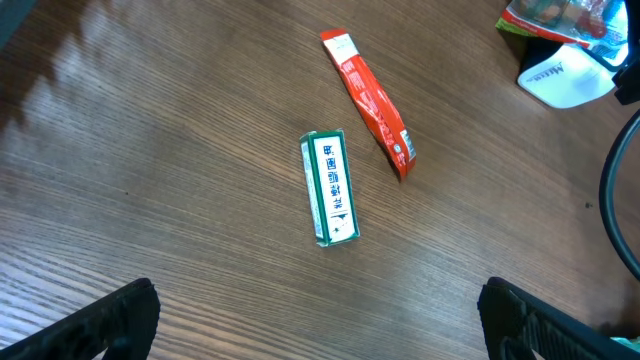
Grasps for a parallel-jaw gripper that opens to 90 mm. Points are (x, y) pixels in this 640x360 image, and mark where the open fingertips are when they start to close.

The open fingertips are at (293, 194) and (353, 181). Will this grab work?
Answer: Yes

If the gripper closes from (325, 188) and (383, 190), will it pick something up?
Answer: No

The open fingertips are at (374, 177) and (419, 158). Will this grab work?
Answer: No

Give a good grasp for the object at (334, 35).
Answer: [[357, 128], [387, 92]]

